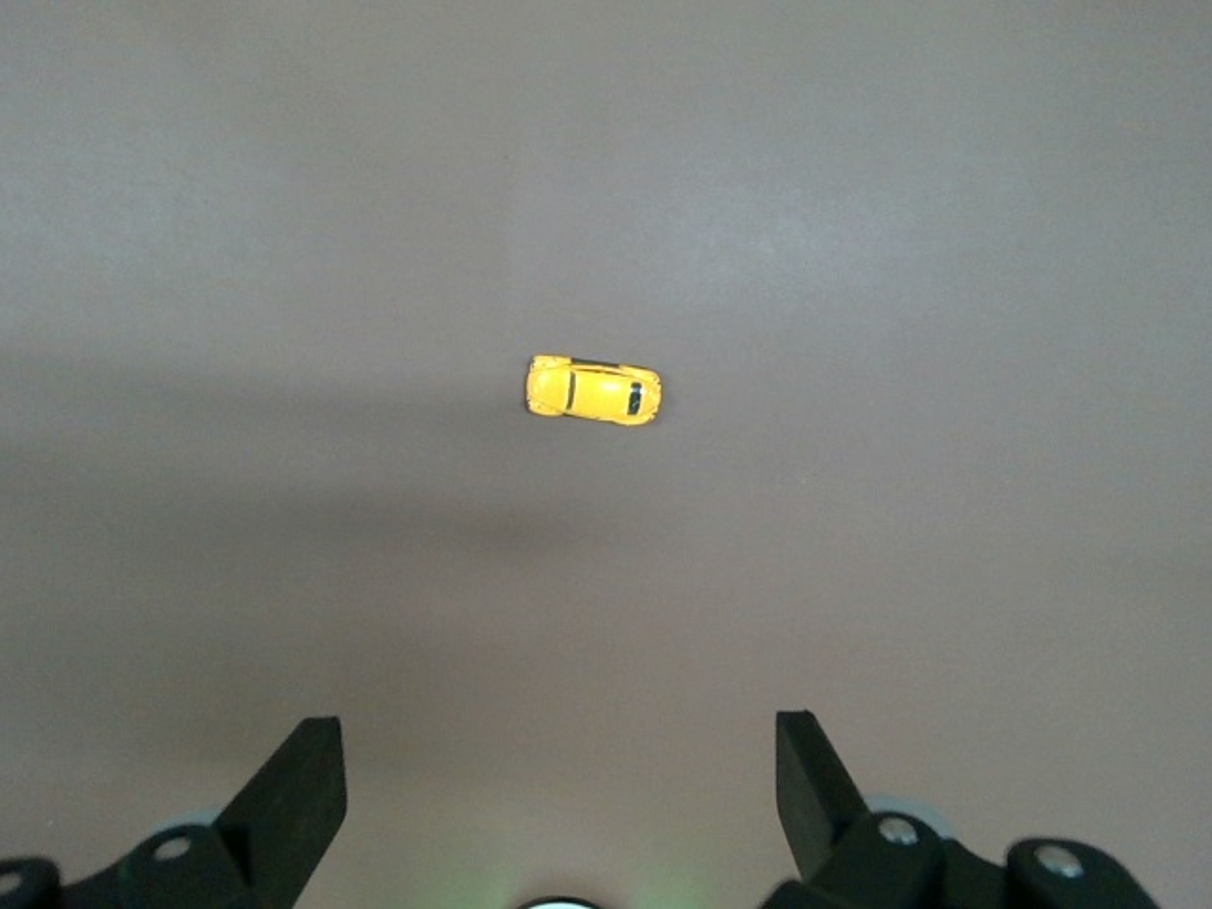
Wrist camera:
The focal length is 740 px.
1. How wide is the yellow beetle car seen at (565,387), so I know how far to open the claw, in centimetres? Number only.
4.4
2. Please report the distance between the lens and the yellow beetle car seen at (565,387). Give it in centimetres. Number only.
56.0
